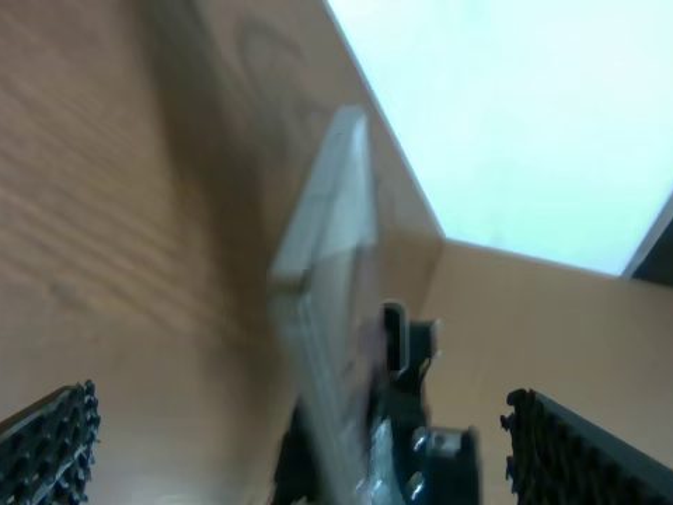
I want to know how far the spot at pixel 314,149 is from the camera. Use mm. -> 512 millimetres
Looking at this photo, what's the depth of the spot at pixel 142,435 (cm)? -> 38.3 centimetres
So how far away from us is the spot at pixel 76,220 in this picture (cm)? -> 28.3 centimetres
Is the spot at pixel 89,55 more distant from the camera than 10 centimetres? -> Yes
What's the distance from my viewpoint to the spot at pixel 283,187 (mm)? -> 477 millimetres
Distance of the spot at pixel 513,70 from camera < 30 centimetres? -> No
